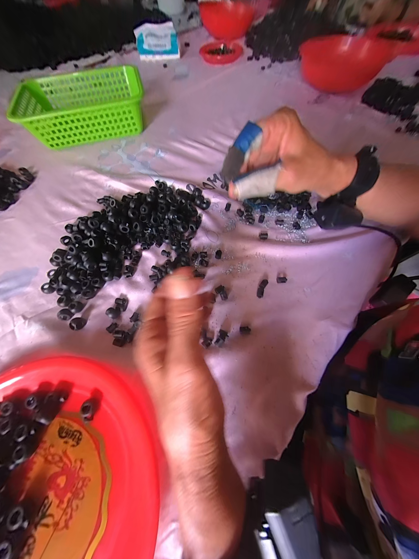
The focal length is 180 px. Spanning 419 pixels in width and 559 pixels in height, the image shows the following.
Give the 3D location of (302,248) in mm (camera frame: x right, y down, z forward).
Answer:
(155, -51, 299)

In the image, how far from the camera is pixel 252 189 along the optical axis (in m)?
0.199

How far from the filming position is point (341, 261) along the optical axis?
29.3 centimetres

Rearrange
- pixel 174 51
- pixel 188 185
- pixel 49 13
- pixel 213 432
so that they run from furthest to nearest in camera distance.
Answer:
pixel 49 13
pixel 174 51
pixel 188 185
pixel 213 432

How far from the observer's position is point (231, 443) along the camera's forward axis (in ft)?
0.651

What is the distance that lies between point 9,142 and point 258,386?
80.0 centimetres

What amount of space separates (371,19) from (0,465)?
5.058 ft

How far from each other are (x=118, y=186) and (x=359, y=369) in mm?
506

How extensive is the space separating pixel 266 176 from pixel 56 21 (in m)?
1.292

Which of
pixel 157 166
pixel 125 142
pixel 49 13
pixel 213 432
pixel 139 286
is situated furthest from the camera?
pixel 49 13

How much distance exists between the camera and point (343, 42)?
48.6 cm

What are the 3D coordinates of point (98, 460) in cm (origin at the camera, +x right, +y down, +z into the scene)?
(-12.1, 19.7, 19.4)

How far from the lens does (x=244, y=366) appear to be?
230 mm

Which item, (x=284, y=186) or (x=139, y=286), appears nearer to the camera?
(x=284, y=186)

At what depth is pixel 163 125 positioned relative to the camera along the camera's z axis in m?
0.474

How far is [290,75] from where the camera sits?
1.869 feet

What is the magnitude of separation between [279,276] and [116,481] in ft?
1.039

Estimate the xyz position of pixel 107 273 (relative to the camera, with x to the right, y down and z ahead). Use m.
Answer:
(-0.162, -0.010, 0.284)

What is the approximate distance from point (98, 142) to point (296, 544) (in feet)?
2.338

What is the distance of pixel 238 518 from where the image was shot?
4.62 inches

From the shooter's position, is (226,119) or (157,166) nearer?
(157,166)

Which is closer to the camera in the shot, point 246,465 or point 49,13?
point 246,465

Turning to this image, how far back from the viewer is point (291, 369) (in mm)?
226
